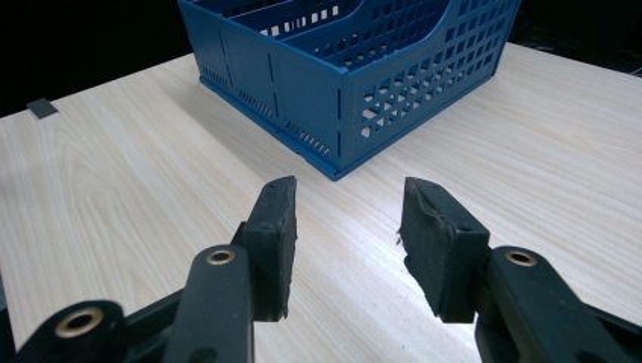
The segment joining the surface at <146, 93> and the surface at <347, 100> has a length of 29 centimetres.
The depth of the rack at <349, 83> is 22 centimetres.
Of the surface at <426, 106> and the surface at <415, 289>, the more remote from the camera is the surface at <426, 106>.
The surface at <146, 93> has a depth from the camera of 40 centimetres.
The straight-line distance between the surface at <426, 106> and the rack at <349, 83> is 12 centimetres.
